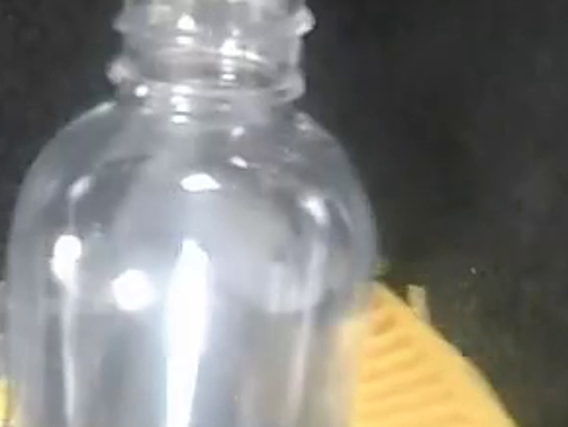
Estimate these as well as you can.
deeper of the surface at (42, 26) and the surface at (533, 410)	the surface at (533, 410)
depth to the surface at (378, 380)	10.9cm
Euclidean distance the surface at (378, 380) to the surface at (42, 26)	6.1cm
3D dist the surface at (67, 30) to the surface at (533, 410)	8.7cm
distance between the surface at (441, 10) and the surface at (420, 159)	2.0cm
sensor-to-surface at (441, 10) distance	11.7cm
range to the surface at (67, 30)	11.4cm
